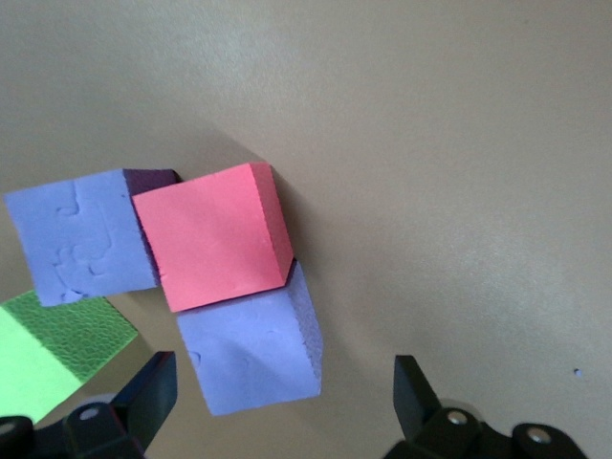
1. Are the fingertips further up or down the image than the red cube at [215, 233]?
In the image, the fingertips appear further down.
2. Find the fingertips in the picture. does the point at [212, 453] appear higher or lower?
The point at [212, 453] is lower in the picture.
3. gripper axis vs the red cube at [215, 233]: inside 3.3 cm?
no
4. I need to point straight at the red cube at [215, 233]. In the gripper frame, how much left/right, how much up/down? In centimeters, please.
You'd move 3.4 cm left and 6.1 cm up.
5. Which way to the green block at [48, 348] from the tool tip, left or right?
Left, no doubt.
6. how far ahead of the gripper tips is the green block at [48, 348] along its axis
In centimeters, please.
Around 2.8 cm forward.
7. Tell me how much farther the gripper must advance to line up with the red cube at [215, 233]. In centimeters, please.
1.6 cm or so.
